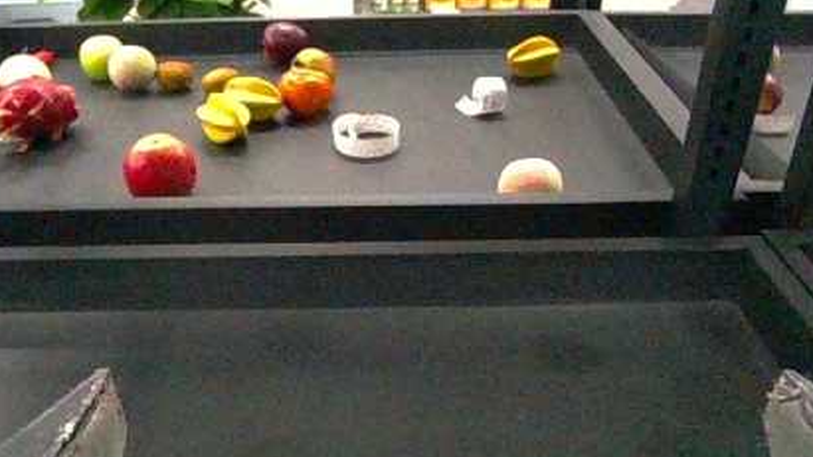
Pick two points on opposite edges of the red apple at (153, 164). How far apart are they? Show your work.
True size ≈ 9.4 cm
Edges: (123, 166), (194, 163)
Size in pixels = √((194 − 123)² + (166 − 163)²) = 71 px
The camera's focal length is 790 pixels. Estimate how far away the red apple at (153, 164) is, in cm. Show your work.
Depth = focal length × true size / size in pixels = 790 × 9.4 / 71 = 104.6 cm
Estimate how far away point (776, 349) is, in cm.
76.1
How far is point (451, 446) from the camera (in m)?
0.675
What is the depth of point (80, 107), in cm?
137.5
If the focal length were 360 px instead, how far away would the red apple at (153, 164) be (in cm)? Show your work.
Depth = focal length × true size / size in pixels = 360 × 9.4 / 71 = 47.7 cm
